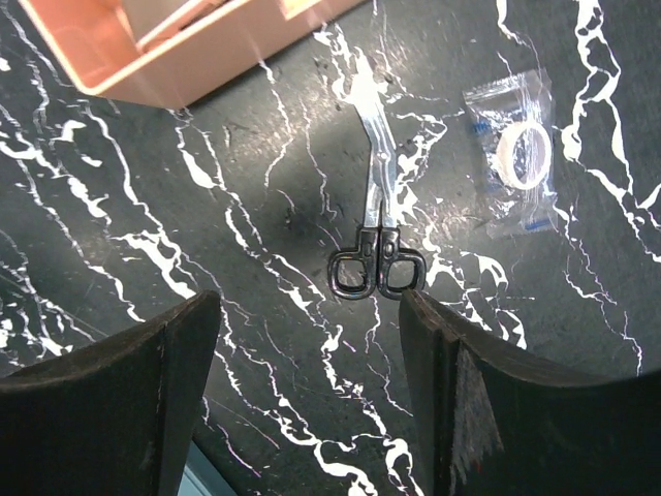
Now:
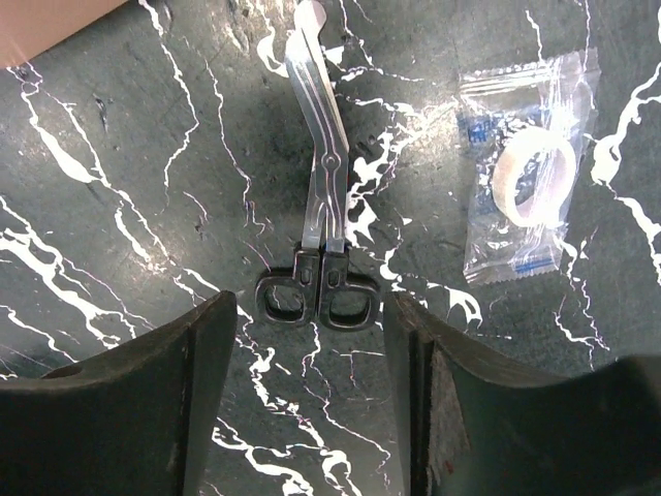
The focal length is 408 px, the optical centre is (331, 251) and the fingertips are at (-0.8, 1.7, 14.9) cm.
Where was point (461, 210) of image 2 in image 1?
[476, 187]
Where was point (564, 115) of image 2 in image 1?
[534, 108]
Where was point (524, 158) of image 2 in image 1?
[514, 137]
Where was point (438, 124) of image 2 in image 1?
[453, 127]
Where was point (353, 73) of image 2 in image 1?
[394, 98]
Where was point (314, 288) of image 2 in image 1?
[374, 262]
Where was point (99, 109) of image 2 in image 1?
[225, 134]
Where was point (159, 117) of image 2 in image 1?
[265, 136]
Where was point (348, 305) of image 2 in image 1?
[402, 273]
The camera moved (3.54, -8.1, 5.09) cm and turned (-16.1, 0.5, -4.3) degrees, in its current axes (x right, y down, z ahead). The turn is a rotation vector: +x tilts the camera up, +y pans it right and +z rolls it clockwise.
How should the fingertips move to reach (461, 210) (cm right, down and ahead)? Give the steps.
Match in image 1: (476, 187)
Lens distortion: small
Corrected for the turn = (476, 187) rotated by (16.1, -0.5, 4.3) degrees = (493, 74)
Parallax in y = 74 - 210 = -136 px
Pixels from centre = 74 - 251 = -177 px
Depth = (focal length · move down - pixels from centre · move ahead) / parallax = (408 · (-8.1) - (-177) · 5.09) / (-136) = (-3304.8 - (-900.93)) / (-136) = -2403.87 / (-136) = 17.7 cm
Right of the camera = (x - centre x) · depth / focal length = (461 - 331) · 17.7 / 408 = 5.6 cm
Down from the camera = (y - centre y) · depth / focal length = (210 - 251) · 17.7 / 408 = -1.8 cm
From the fingertips = (right, down, depth) - fingertips = (5.6, -1.8, 17.7) - (-0.8, 1.7, 14.9) = (6.4, -3.5, 2.8) cm
Would the fingertips close on that exact spot? no
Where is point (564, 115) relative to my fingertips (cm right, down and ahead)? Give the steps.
Match in image 1: (534, 108)
Lens distortion: small
Corrected for the turn = (534, 108) rotated by (16.1, -0.5, 4.3) degrees = (576, -19)
Parallax in y = -19 - 115 = -134 px
Pixels from centre = -19 - 251 = -270 px
Depth = (focal length · move down - pixels from centre · move ahead) / parallax = (408 · (-8.1) - (-270) · 5.09) / (-134) = (-3304.8 - (-1374.3)) / (-134) = -1930.5 / (-134) = 14.4 cm
Right of the camera = (x - centre x) · depth / focal length = (564 - 331) · 14.4 / 408 = 8.2 cm
Down from the camera = (y - centre y) · depth / focal length = (115 - 251) · 14.4 / 408 = -4.8 cm
From the fingertips = (right, down, depth) - fingertips = (8.2, -4.8, 14.4) - (-0.8, 1.7, 14.9) = (9.0, -6.5, -0.5) cm
Would the fingertips close on that exact spot? no
